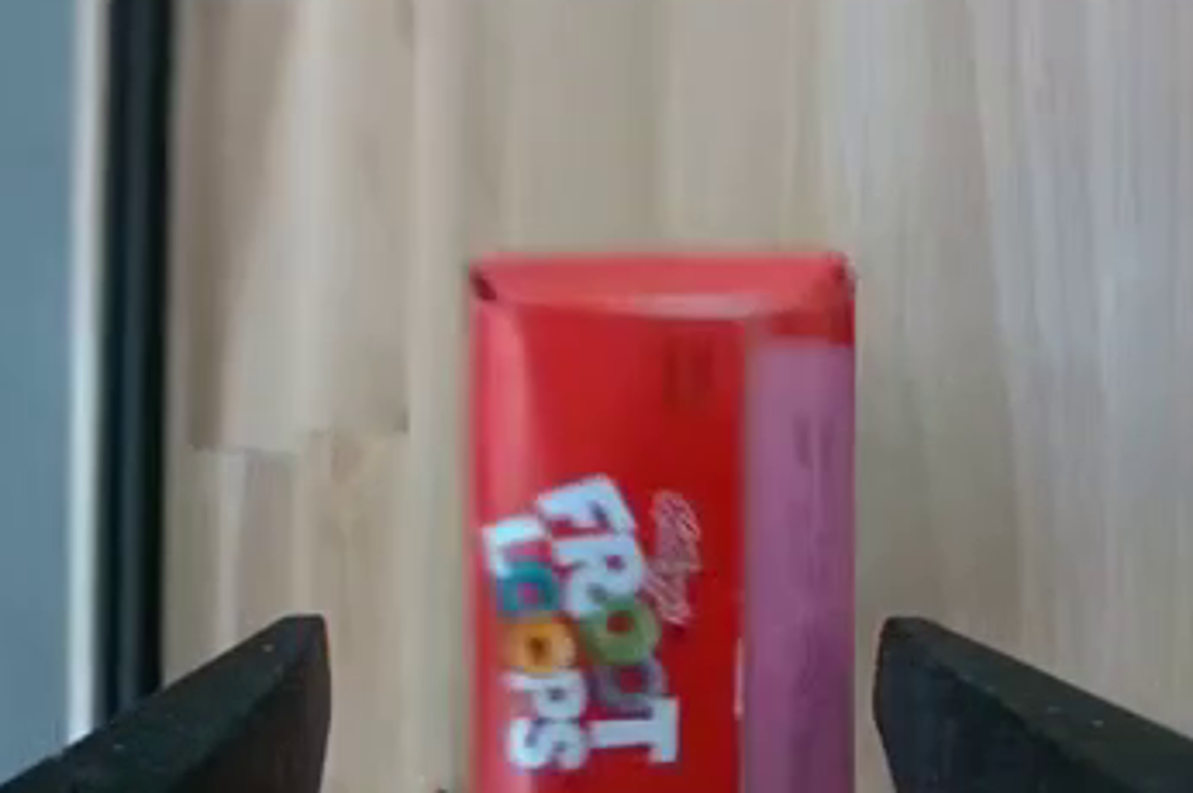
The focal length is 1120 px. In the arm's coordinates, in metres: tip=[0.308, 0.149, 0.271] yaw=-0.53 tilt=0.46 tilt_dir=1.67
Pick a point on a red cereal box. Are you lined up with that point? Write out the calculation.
Red cereal box: at (667, 605)
Spot straight below the gripper: (616, 658)
Gap right in the picture ≈ 0.005 m
Gap up in the picture ≈ 0.005 m
Picture right, in the arm's axes = (cos(yaw), sin(yaw)) = (cos(-0.53), sin(-0.53)) = (0.863, -0.506)
Picture up, in the arm's axes = (-sin(yaw), cos(yaw)) = (0.506, 0.863)
Move = gap right × picture right + gap up × picture up = 0.005 × (0.863, -0.506) + 0.005 × (0.506, 0.863) = (0.007, 0.002) m
Goal = tip + move = (0.308, 0.149) + (0.007, 0.002) = (0.315, 0.151) m
Distance to move = √(0.007² + 0.002²) = 0.007 m
Lined up (within 0.02 m)? 0.007 < 0.02, so yes
